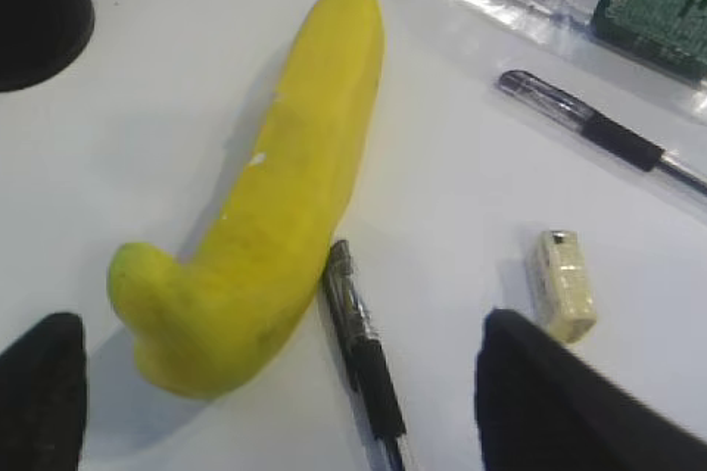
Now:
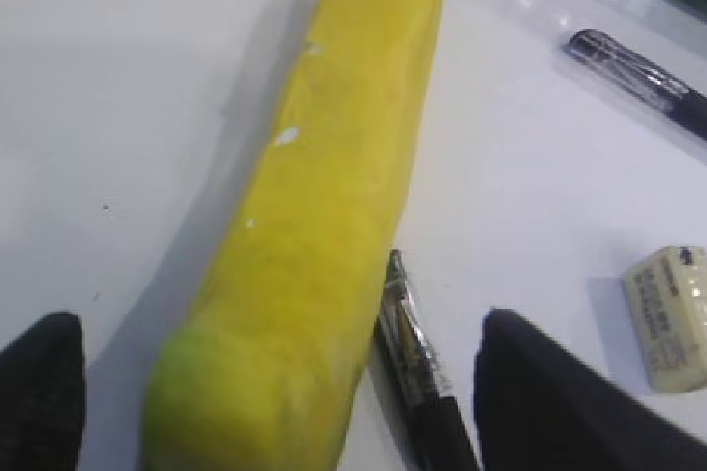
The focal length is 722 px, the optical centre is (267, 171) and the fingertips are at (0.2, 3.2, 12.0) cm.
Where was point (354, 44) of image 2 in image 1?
[307, 93]
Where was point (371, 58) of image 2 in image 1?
[319, 102]
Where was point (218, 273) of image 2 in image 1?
[199, 248]
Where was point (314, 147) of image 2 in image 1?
[275, 166]
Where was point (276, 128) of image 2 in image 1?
[251, 154]
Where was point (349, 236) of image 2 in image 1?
[291, 223]
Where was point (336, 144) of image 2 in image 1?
[289, 163]
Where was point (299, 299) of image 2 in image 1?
[247, 260]
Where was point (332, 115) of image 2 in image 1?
[288, 143]
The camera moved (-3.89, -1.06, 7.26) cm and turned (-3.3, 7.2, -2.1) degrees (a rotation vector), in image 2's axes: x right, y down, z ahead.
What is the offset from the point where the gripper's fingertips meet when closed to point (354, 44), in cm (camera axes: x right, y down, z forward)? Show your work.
Match in image 1: (307, 93)
Lens distortion: small
Corrected for the turn = (307, 93) rotated by (3.3, -7.2, 2.1) degrees = (220, 50)
Shift in x = 220 - 354 = -134 px
Pixels from centre = 220 - 267 = -47 px
Depth = (focal length × move right - pixels from centre × move ahead) / shift = (722 × (-3.89) - (-47) × 7.26) / (-134) = (-2808.58 - (-341.22)) / (-134) = -2467.36 / (-134) = 18.4 cm
Right of the camera = (x - centre x) × depth / focal length = (354 - 267) × 18.4 / 722 = 2.2 cm
Down from the camera = (y - centre y) × depth / focal length = (44 - 171) × 18.4 / 722 = -3.2 cm
Offset = (right, down, depth) - fingertips = (2.2, -3.2, 18.4) - (0.2, 3.2, 12.0) = (2.0, -6.4, 6.4) cm
Is that point where the fingertips would close? no
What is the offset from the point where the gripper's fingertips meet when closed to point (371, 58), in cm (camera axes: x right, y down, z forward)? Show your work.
Match in image 1: (319, 102)
Lens distortion: small
Corrected for the turn = (319, 102) rotated by (3.3, -7.2, 2.1) degrees = (231, 60)
Shift in x = 231 - 371 = -140 px
Pixels from centre = 231 - 267 = -36 px
Depth = (focal length × move right - pixels from centre × move ahead) / shift = (722 × (-3.89) - (-36) × 7.26) / (-140) = (-2808.58 - (-261.36)) / (-140) = -2547.22 / (-140) = 18.2 cm
Right of the camera = (x - centre x) × depth / focal length = (371 - 267) × 18.2 / 722 = 2.6 cm
Down from the camera = (y - centre y) × depth / focal length = (58 - 171) × 18.2 / 722 = -2.8 cm
Offset = (right, down, depth) - fingertips = (2.6, -2.8, 18.2) - (0.2, 3.2, 12.0) = (2.4, -6.0, 6.2) cm
Is that point where the fingertips would close? no
